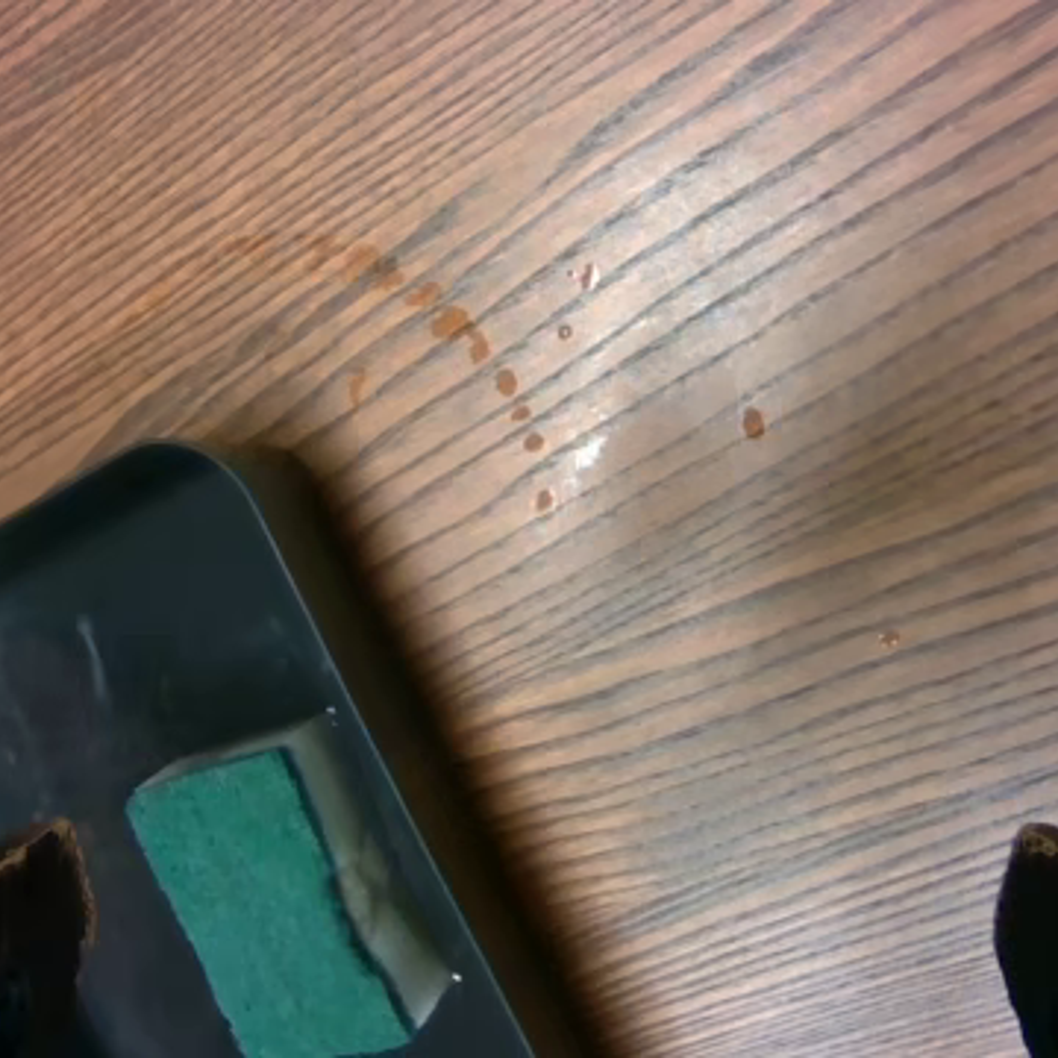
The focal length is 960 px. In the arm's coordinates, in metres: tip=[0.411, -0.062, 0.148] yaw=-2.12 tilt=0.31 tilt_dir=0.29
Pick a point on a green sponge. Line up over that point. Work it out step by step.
Green sponge: at (224, 821)
Where the gripper would land: (683, 532)
Gap right in the picture ≈ -0.118 m
Gap up in the picture ≈ -0.081 m
Picture right, in the arm's axes = (cos(yaw), sin(yaw)) = (cos(-2.12), sin(-2.12)) = (-0.522, -0.853)
Picture up, in the arm's axes = (-sin(yaw), cos(yaw)) = (0.853, -0.522)
Move = gap right × picture right + gap up × picture up = -0.118 × (-0.522, -0.853) + (-0.081) × (0.853, -0.522) = (-0.007, 0.143) m
New position = tip + move = (0.411, -0.062) + (-0.007, 0.143) = (0.404, 0.081) m
Distance to move = √((-0.007)² + 0.143²) = 0.143 m
Lined up before moving (within 0.02 m)? 0.143 ≥ 0.02, so no
